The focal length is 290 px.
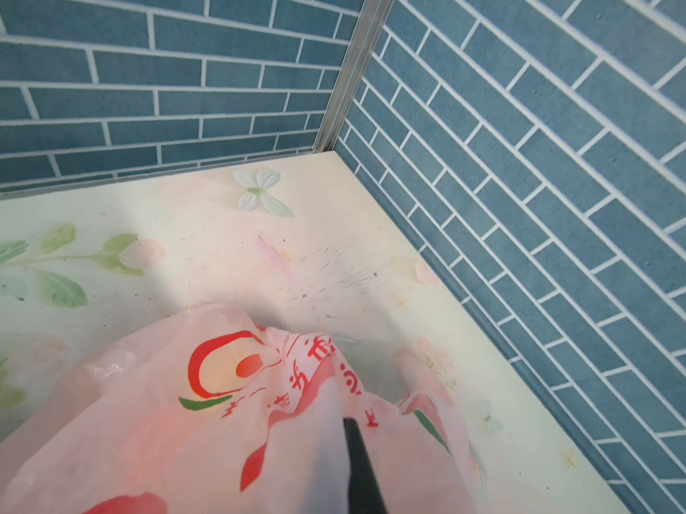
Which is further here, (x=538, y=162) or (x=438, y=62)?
(x=438, y=62)

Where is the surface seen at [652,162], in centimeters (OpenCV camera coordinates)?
(35.3, -10.2, 34.1)

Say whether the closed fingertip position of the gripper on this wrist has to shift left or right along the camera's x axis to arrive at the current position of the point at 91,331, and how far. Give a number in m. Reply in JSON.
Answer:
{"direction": "left", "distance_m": 0.248}

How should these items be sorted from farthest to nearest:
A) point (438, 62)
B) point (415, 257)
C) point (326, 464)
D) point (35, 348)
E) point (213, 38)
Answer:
point (415, 257) > point (438, 62) > point (213, 38) > point (35, 348) > point (326, 464)

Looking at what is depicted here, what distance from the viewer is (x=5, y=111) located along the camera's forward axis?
1.013ft

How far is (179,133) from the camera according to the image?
439mm

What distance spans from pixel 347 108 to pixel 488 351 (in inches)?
20.30

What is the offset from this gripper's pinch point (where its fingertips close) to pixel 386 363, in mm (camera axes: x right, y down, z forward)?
(64, 85, 308)

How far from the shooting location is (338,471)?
0.229 feet

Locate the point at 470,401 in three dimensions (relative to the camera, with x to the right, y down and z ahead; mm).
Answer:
(188, 200, 424)

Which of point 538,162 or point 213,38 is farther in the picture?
point 538,162

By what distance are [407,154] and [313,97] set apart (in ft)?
0.670

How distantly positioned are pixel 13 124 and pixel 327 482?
48.0cm

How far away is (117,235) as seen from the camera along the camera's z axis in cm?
34.4

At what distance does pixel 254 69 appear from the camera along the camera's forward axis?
17.11 inches

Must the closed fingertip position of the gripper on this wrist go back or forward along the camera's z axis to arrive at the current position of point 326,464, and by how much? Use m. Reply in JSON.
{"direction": "back", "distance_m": 0.021}

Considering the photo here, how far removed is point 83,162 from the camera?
392 millimetres

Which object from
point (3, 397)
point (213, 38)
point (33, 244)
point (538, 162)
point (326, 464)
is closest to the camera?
point (326, 464)

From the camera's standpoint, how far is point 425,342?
450 millimetres

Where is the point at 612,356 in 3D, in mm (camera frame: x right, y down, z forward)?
(391, 134, 421)

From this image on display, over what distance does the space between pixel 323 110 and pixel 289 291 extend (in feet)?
1.237

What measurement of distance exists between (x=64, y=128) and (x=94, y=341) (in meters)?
0.255

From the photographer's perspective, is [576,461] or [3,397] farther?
[576,461]

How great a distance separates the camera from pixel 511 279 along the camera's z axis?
1.611ft

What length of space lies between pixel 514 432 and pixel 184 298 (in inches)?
19.36

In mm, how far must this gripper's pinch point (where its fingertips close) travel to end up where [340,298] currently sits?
338

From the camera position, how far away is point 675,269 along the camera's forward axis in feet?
1.159
